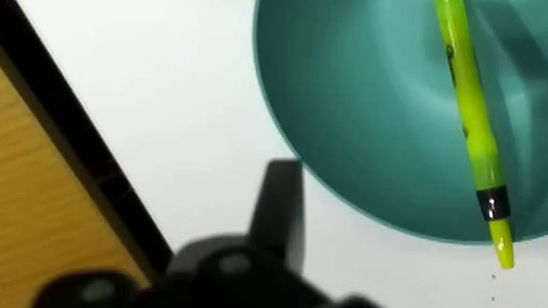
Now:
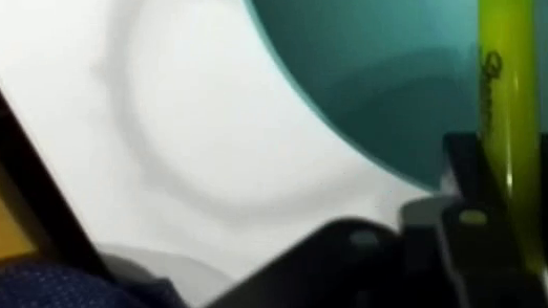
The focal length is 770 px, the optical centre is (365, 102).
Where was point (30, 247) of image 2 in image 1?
[147, 281]
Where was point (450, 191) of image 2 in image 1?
on the gripper
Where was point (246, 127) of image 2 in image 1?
hidden
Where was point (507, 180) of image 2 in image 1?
on the gripper
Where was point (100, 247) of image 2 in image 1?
hidden
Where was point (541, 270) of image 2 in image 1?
on the gripper
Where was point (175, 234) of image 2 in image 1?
hidden
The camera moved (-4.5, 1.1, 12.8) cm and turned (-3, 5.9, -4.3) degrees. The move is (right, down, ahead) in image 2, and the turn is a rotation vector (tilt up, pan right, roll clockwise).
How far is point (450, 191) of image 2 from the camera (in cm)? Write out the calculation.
Same point in image 1: it moves with the camera, so can't triangulate
Depth ≈ 14.8 cm
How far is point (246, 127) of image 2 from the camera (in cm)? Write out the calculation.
Same point in image 1: hidden, so can't triangulate
Depth ≈ 29.7 cm
